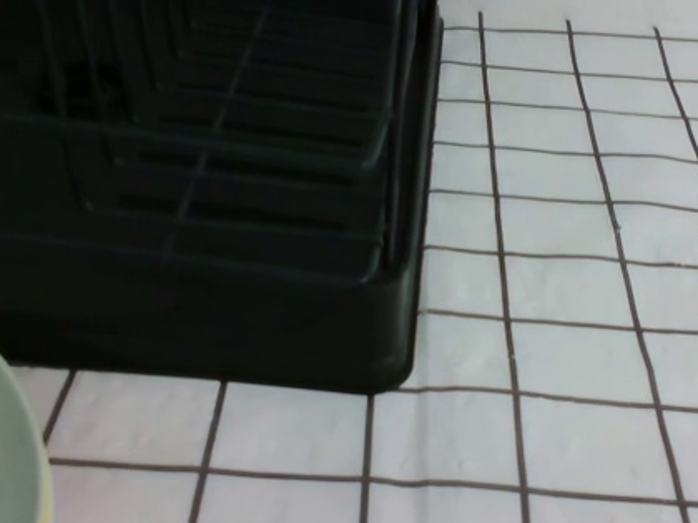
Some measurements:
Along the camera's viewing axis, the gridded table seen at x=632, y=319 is 40.3 cm out.
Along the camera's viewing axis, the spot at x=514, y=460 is 34.3 cm out.
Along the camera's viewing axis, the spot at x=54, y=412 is 34.9 cm out.
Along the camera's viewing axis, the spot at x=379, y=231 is 35.7 cm out.
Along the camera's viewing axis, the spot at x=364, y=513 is 32.3 cm out.
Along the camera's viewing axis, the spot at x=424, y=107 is 47.6 cm out.
